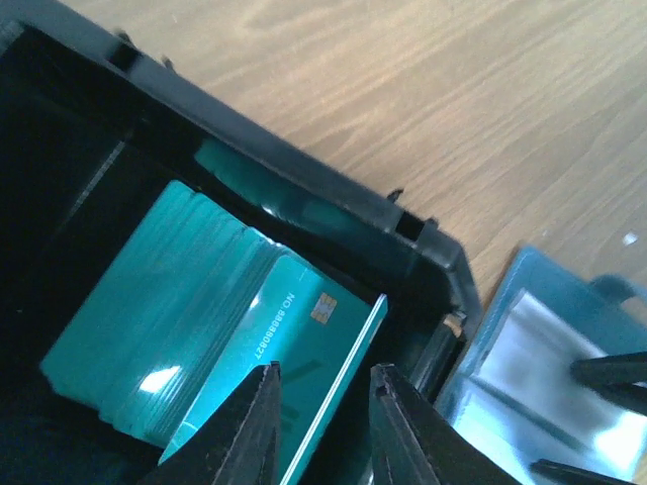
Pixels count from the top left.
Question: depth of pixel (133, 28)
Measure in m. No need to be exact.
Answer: 0.19 metres

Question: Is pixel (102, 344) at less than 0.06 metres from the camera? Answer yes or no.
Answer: No

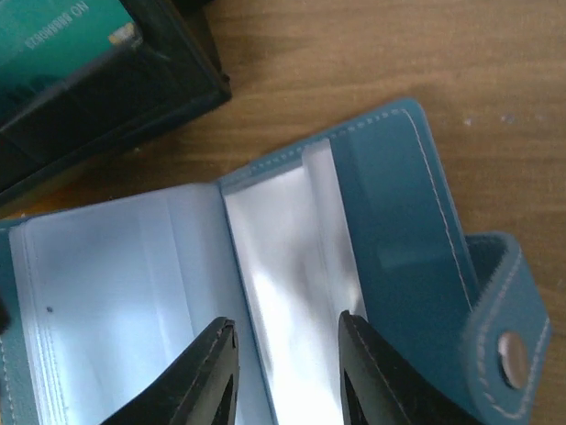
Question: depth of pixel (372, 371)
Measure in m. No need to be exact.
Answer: 0.07 metres

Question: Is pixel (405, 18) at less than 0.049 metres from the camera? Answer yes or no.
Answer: No

